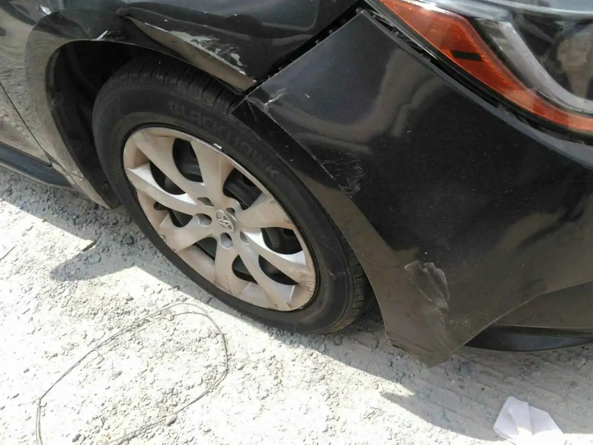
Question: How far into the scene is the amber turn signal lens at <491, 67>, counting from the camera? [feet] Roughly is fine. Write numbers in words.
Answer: four feet

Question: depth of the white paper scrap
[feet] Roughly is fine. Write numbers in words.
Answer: five feet

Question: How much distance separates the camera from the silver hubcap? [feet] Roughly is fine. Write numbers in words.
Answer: five feet

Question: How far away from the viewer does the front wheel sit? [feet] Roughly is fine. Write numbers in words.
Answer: five feet

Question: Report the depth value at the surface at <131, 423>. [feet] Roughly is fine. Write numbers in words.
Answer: five feet

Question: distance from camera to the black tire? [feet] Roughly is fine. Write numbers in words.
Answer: four feet

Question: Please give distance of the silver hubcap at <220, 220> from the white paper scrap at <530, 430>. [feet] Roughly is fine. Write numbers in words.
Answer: two feet

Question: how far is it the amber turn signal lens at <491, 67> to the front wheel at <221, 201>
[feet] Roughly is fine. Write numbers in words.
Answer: two feet

